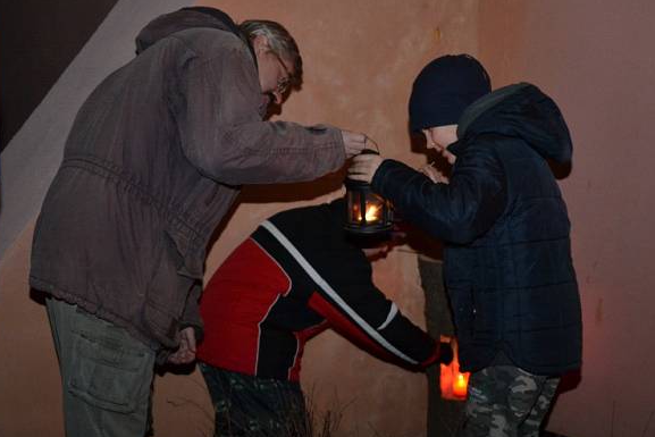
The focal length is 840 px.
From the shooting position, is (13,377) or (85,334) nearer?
(85,334)

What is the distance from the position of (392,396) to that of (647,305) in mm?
1185

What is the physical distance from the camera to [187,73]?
2318 mm

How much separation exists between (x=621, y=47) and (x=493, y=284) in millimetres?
1425

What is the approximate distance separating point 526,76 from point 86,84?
6.38 feet

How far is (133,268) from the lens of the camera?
2299mm

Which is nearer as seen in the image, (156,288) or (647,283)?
(156,288)

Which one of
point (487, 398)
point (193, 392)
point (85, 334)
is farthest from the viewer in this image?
point (193, 392)

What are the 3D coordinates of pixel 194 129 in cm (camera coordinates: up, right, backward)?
(24, -35, -227)

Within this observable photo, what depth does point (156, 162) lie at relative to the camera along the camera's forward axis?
7.69 ft

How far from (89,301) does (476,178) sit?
3.82ft

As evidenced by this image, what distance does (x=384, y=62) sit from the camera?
3.64m

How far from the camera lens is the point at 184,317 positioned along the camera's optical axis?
104 inches

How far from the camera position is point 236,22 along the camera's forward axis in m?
3.16

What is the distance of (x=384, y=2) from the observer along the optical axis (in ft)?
11.8

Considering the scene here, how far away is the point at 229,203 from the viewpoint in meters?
2.54

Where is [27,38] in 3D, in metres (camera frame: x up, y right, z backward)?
(0.92, -1.53, -4.38)

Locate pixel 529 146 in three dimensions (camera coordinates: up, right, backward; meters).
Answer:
(0.23, 0.65, -2.72)

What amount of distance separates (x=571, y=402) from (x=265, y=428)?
1596mm

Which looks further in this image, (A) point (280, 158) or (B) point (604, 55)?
(B) point (604, 55)

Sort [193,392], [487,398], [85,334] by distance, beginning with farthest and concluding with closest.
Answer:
[193,392] > [487,398] > [85,334]

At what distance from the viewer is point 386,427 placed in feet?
12.5

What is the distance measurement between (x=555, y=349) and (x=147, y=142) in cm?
138
